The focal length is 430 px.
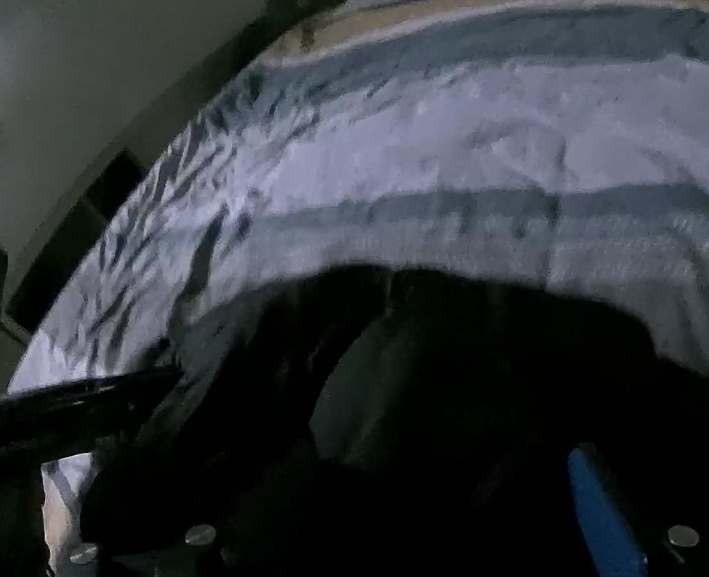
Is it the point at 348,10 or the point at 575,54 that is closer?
the point at 575,54

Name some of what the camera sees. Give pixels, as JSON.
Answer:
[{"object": "dark garment", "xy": [431, 346]}]

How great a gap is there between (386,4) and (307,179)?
2.810ft

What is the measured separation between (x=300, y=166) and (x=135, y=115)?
51.93 inches

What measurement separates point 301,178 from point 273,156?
0.482ft

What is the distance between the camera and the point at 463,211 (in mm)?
393

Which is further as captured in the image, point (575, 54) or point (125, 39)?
point (125, 39)

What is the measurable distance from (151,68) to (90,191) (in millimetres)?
536

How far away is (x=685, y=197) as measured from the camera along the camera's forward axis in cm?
27.9

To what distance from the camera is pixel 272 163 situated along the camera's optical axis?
0.686 metres

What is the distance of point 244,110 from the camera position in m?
1.005

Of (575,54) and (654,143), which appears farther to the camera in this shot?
(575,54)

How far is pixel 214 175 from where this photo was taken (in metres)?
0.795

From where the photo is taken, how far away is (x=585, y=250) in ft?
0.986

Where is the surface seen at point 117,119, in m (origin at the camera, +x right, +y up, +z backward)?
(-0.966, 0.675, -1.448)

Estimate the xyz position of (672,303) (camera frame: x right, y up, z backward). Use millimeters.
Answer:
(211, -6, -235)

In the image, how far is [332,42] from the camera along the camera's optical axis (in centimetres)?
110.5

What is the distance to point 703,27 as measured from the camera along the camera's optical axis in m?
0.462
